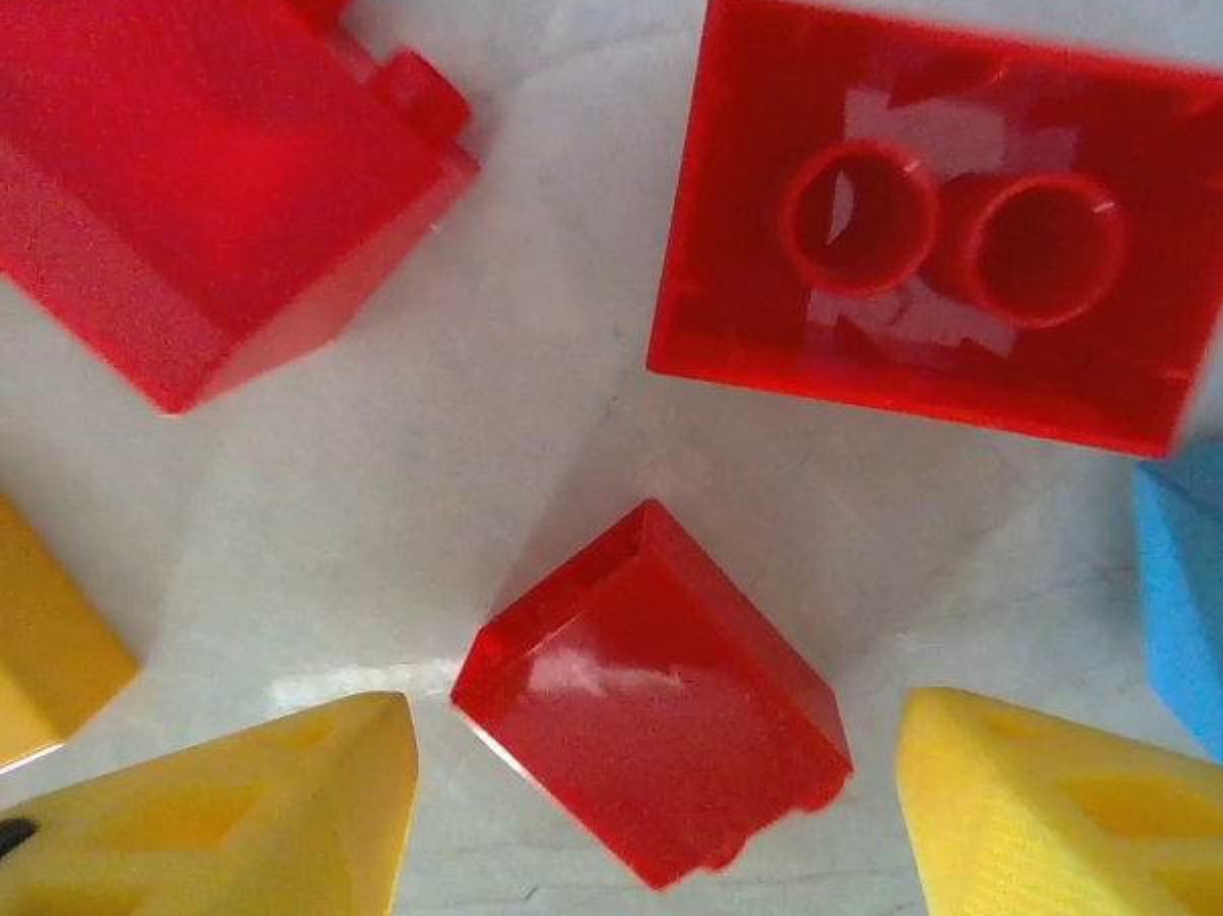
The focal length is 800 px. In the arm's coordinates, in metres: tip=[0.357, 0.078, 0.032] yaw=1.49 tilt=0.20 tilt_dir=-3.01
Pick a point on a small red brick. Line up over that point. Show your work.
Small red brick: at (651, 703)
Spot straight below the gripper: (653, 732)
Gap right in the image ≈ 0.000 m
Gap up in the image ≈ 0.004 m
Image right, in the arm's axes = (cos(yaw), sin(yaw)) = (cos(1.49), sin(1.49)) = (0.081, 0.997)
Image up, in the arm's axes = (-sin(yaw), cos(yaw)) = (-0.997, 0.081)
Move = gap right * image right + gap up * image up = 0.000 * (0.081, 0.997) + 0.004 * (-0.997, 0.081) = (-0.004, 0.000) m
Target = tip + move = (0.357, 0.078) + (-0.004, 0.000) = (0.353, 0.078) m
Length of the move = sqrt((-0.004)^2 + 0.000^2) = 0.004 m
Lined up already (within 0.02 m)? 0.004 < 0.02, so yes
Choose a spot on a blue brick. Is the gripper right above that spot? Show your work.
Blue brick: at (1219, 612)
Spot straight below the gripper: (653, 732)
Gap right in the image ≈ 0.057 m
Gap up in the image ≈ 0.020 m
Image right, in the arm's axes = (cos(yaw), sin(yaw)) = (cos(1.49), sin(1.49)) = (0.081, 0.997)
Image up, in the arm's axes = (-sin(yaw), cos(yaw)) = (-0.997, 0.081)
Move = gap right * image right + gap up * image up = 0.057 * (0.081, 0.997) + 0.020 * (-0.997, 0.081) = (-0.015, 0.058) m
Target = tip + move = (0.357, 0.078) + (-0.015, 0.058) = (0.342, 0.136) m
Length of the move = sqrt((-0.015)^2 + 0.058^2) = 0.060 m
Lined up (within 0.02 m)? 0.060 >= 0.02, so no
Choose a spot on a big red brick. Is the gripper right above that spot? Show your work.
Big red brick: at (206, 147)
Spot straight below the gripper: (653, 732)
Gap right in the image ≈ -0.036 m
Gap up in the image ≈ 0.064 m
Image right, in the arm's axes = (cos(yaw), sin(yaw)) = (cos(1.49), sin(1.49)) = (0.081, 0.997)
Image up, in the arm's axes = (-sin(yaw), cos(yaw)) = (-0.997, 0.081)
Move = gap right * image right + gap up * image up = -0.036 * (0.081, 0.997) + 0.064 * (-0.997, 0.081) = (-0.067, -0.031) m
Target = tip + move = (0.357, 0.078) + (-0.067, -0.031) = (0.290, 0.047) m
Length of the move = sqrt((-0.067)^2 + (-0.031)^2) = 0.074 m
Lined up (within 0.02 m)? 0.074 >= 0.02, so no
